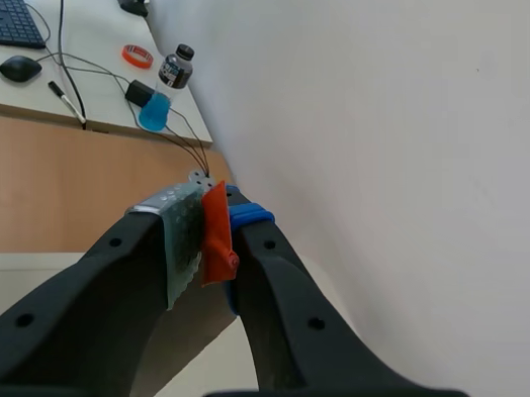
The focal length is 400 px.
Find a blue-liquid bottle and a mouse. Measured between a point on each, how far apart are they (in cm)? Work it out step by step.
Blue-liquid bottle: pixel (177, 69), depth ≈ 86.2 cm
Mouse: pixel (17, 69), depth ≈ 82.4 cm
Gap in the image plane ≈ 33.1 cm
Depth gap = 86.2 - 82.4 = 3.8 cm
Straight-line distance = √(gap in the image plane² + depth gap²) = √(33.1² + 3.8²) = 33.3 cm
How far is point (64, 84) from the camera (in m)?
0.898
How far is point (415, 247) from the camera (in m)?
0.625
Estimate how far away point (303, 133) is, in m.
0.824
